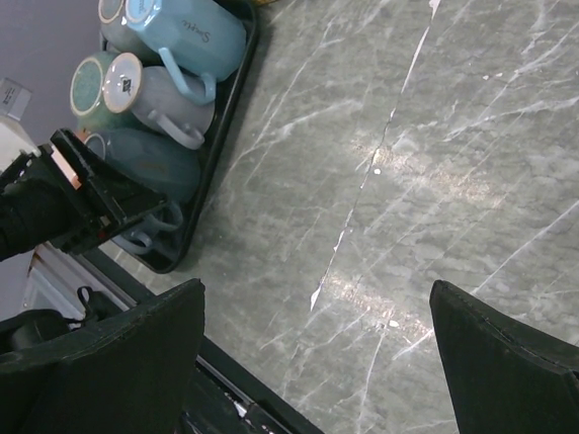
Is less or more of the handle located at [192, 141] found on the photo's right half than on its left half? less
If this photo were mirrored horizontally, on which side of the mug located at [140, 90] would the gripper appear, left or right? left
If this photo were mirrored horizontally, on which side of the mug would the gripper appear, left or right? left
